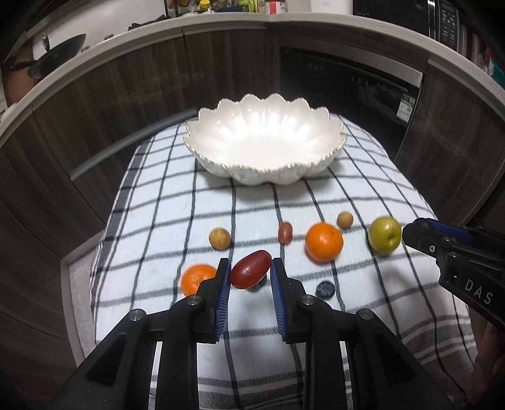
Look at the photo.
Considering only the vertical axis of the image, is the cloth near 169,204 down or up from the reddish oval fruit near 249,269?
up
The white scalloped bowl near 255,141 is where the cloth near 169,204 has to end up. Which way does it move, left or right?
right
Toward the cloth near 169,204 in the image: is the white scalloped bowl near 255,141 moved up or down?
down
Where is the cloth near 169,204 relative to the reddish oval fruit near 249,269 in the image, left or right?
left
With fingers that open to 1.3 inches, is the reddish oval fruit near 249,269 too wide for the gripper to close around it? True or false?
false
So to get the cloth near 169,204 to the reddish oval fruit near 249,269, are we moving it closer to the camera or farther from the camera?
closer
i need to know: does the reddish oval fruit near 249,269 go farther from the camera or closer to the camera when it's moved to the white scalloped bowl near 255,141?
farther
